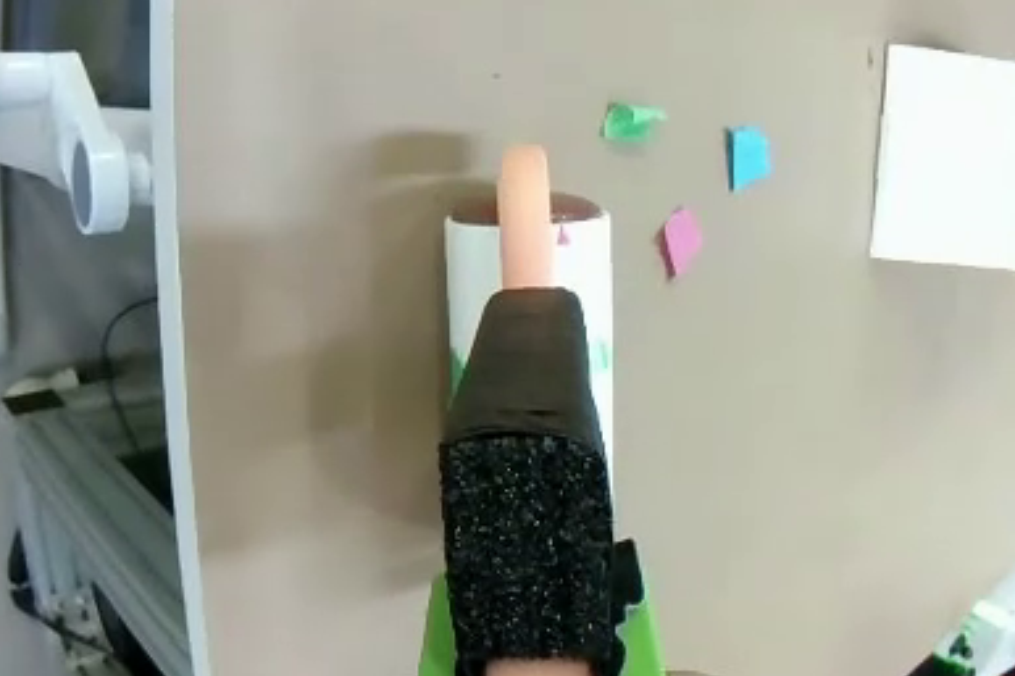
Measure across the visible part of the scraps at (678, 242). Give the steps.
Real size ≈ 2.4 cm
Edge pixels: (678, 211), (678, 277)
Apparent size = 277 − 211 = 66 px
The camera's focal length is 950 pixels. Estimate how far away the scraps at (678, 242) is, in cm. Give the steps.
Distance from the camera = focal length × real size / apparent size = 950 × 2.4 / 66 = 34.5 cm
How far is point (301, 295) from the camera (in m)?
0.247
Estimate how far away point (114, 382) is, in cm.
102.5
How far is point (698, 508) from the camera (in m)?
0.383
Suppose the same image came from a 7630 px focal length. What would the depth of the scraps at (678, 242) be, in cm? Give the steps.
Distance from the camera = focal length × real size / apparent size = 7630 × 2.4 / 66 = 277.5 cm
